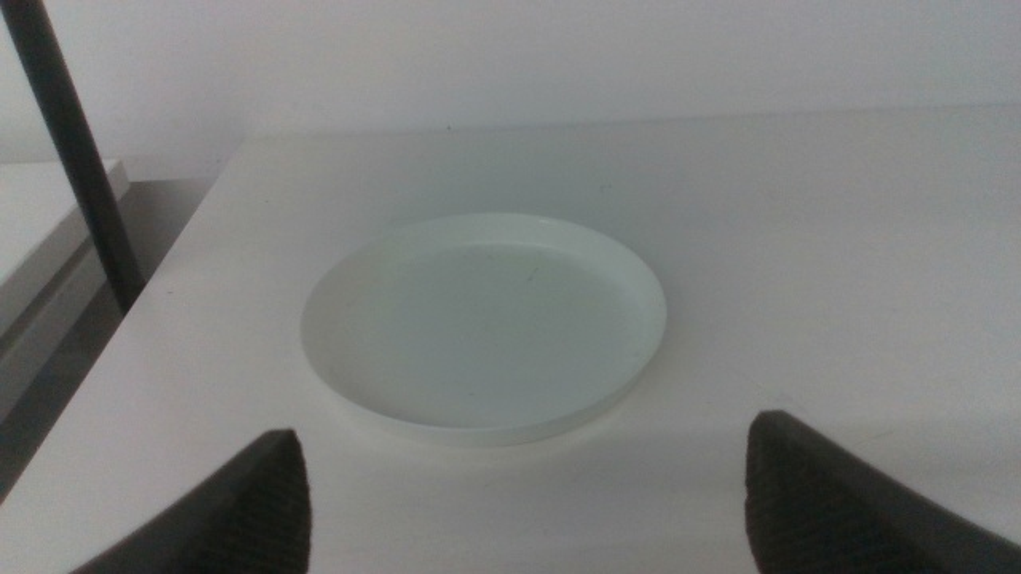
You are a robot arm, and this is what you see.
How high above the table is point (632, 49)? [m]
Its height is 0.063 meters.
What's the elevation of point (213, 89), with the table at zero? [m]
Its height is 0.047 meters.
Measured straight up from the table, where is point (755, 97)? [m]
Its height is 0.017 meters.
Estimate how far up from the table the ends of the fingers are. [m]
The drop is 0.141 meters.
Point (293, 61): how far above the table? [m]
Its height is 0.067 meters.
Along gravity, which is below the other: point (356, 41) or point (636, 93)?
It's point (636, 93).
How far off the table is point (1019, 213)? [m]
It's 0.000 meters up.
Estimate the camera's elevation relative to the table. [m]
The camera is at 0.232 meters.
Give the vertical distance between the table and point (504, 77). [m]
Its height is 0.045 meters.
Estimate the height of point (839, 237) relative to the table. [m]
It's 0.000 meters up.
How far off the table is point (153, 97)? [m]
It's 0.043 meters up.
